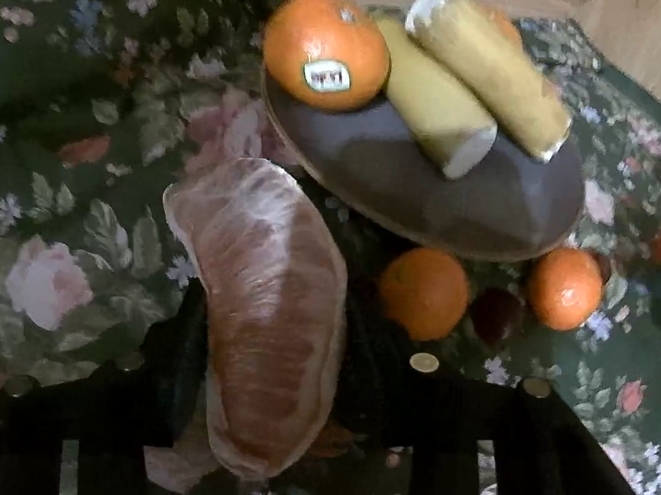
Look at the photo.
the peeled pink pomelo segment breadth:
1.5 inches
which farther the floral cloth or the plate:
the plate
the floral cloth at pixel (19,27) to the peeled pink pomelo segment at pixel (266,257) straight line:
5.2 inches
